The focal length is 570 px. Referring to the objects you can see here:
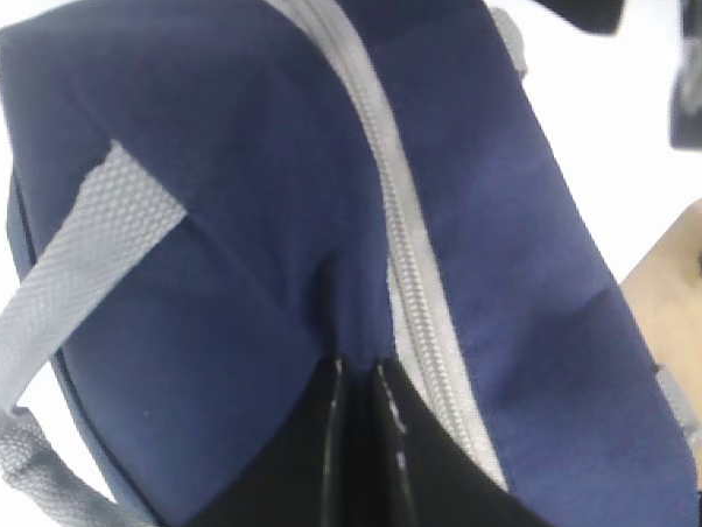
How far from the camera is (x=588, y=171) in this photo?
1.230ft

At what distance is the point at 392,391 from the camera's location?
0.329ft

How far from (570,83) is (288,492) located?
371mm

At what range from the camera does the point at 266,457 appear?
8.1 cm

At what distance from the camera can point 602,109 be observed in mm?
382

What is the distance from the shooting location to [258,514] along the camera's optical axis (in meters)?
0.067

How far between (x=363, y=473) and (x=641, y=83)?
1.253 ft

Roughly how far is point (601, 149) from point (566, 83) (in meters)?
0.049

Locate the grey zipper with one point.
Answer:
[409, 282]

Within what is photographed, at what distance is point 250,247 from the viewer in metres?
0.126

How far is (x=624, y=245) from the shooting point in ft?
1.234

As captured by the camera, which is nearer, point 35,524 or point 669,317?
point 35,524

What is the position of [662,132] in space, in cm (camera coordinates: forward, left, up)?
(39.2, -21.2, 8.9)

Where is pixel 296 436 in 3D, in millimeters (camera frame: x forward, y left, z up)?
(86, 8, -26)

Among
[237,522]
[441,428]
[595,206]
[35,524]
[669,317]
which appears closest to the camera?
[237,522]

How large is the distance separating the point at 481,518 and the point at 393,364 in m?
0.047

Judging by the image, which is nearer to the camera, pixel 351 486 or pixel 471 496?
pixel 471 496

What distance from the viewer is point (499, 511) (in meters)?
0.068
